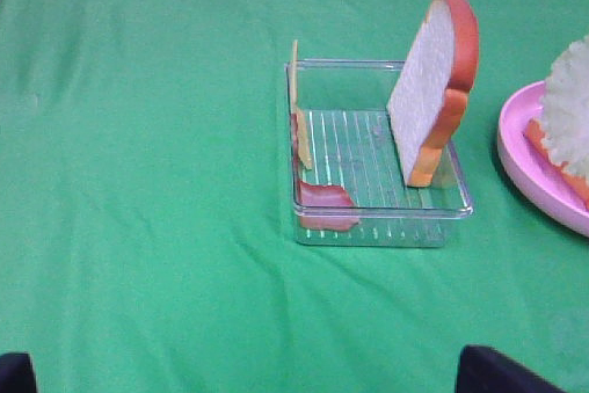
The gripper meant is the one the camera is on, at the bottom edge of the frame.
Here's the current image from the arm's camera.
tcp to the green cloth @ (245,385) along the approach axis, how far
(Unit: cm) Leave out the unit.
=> 22.2
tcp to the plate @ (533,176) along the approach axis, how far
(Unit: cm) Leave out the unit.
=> 35.8
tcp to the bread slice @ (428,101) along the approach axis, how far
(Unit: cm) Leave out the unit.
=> 36.8
